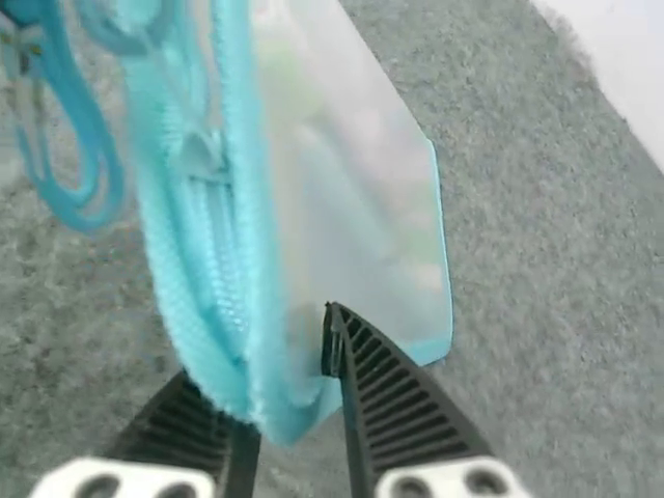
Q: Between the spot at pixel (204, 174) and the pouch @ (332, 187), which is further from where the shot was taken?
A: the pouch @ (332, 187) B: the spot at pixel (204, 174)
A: A
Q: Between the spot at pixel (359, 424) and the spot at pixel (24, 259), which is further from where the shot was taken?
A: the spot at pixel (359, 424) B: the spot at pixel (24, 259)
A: B
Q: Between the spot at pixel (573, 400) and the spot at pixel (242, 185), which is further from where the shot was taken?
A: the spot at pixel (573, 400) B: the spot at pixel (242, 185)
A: A
